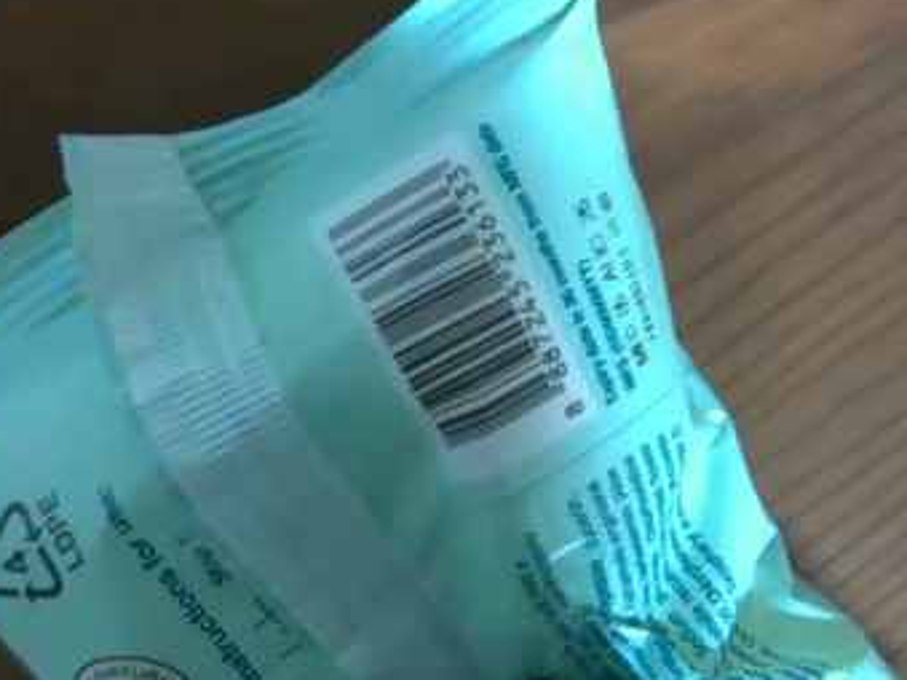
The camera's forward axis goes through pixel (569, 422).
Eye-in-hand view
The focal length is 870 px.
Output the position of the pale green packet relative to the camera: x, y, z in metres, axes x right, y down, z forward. (-0.027, 0.007, 0.096)
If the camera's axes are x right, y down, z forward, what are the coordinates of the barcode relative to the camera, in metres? (-0.016, -0.018, 0.094)
